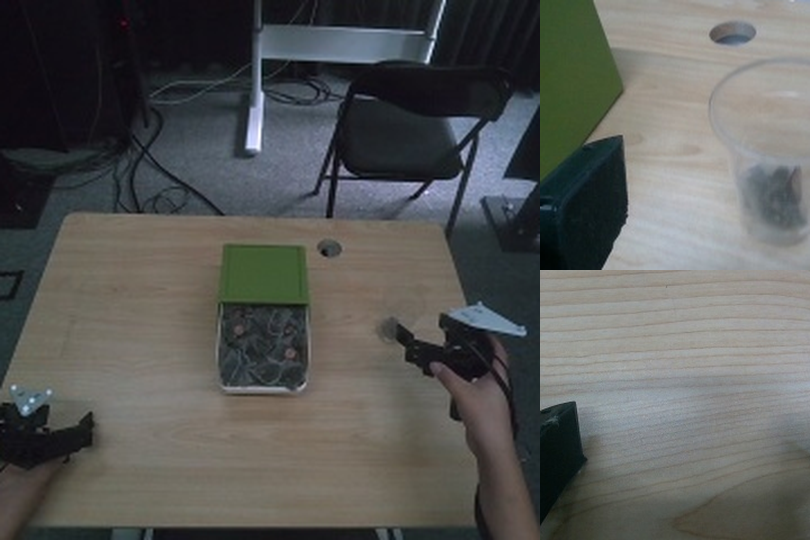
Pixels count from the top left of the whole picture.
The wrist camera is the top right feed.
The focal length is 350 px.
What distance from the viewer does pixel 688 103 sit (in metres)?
0.310

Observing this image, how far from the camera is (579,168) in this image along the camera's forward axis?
8.1 cm

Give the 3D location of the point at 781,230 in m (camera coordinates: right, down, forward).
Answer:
(0.059, 0.053, 0.188)

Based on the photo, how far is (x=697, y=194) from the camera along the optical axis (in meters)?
0.243

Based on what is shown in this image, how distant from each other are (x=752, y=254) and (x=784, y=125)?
3.14 inches

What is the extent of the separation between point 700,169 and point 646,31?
211mm

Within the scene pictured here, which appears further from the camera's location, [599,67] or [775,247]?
[599,67]

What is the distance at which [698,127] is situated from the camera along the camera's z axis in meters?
0.288

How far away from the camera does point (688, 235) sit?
0.732 feet

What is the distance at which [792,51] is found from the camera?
13.20 inches

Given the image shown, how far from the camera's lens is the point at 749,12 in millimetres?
400

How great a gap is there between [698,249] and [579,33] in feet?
0.573

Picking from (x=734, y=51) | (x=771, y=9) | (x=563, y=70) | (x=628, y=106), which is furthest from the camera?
(x=771, y=9)

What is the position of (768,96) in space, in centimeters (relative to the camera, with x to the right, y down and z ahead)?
(5.1, -2.1, 18.9)

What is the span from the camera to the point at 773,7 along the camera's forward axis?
1.309ft

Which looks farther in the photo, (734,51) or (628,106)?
(734,51)

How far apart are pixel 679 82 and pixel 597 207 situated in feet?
0.853
